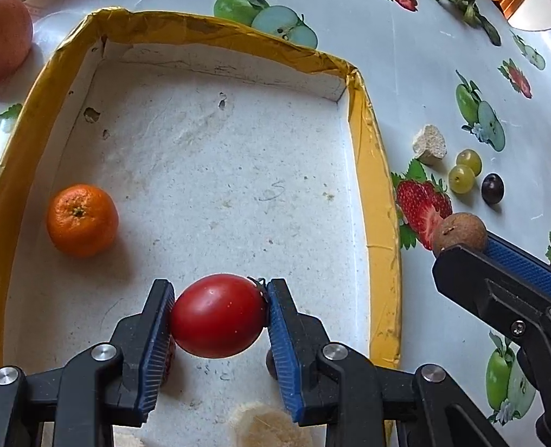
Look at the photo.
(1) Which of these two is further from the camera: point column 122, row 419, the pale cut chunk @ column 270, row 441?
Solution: The pale cut chunk @ column 270, row 441 lies farther out.
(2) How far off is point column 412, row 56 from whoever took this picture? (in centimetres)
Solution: About 28.7 centimetres from the camera.
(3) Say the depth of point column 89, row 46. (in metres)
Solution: 0.160 metres, roughly.
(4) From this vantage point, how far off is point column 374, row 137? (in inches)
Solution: I'd estimate 7.5 inches.
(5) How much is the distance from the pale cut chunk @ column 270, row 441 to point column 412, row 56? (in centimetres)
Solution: Somewhere around 33.6 centimetres.
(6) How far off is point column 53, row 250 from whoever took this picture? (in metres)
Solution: The depth is 0.145 metres.
